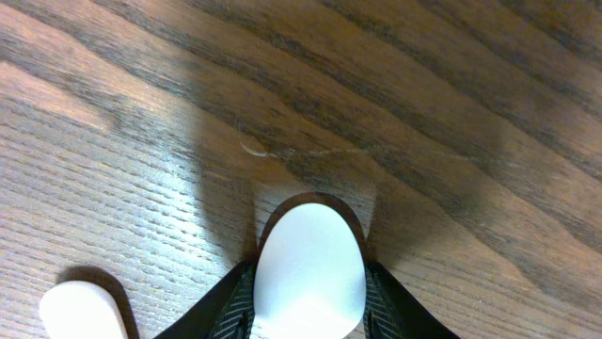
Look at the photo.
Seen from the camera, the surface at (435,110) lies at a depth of 0.076 m.
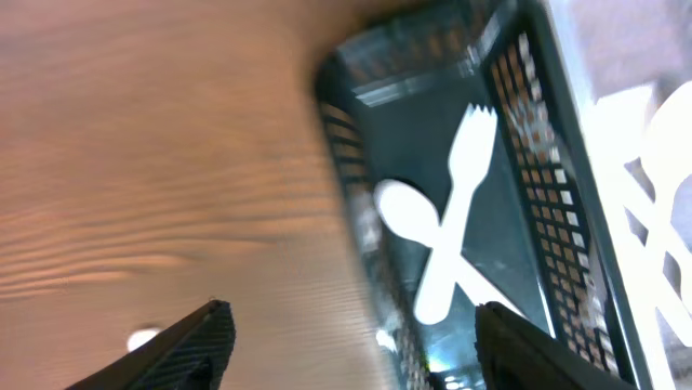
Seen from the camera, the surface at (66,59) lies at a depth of 0.309 m.
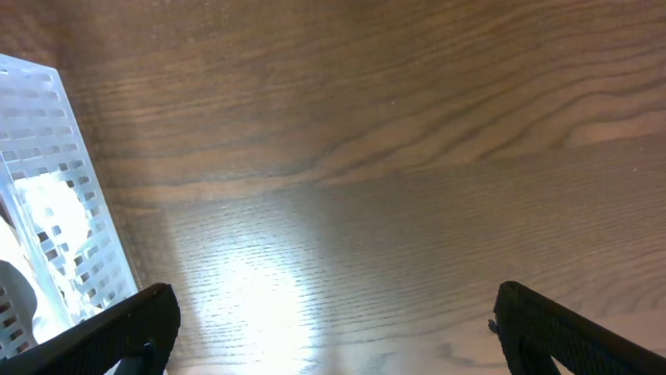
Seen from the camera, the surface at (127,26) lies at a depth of 0.263 m.
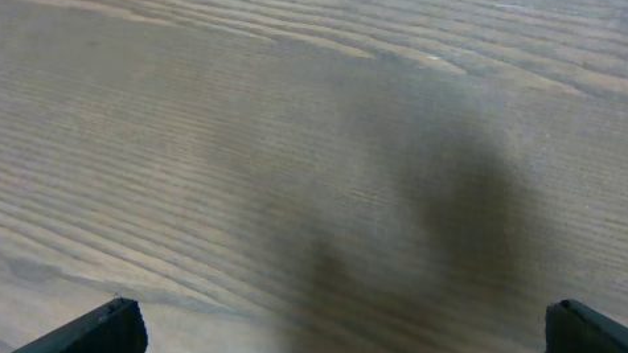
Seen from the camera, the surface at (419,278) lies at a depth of 0.221 m.
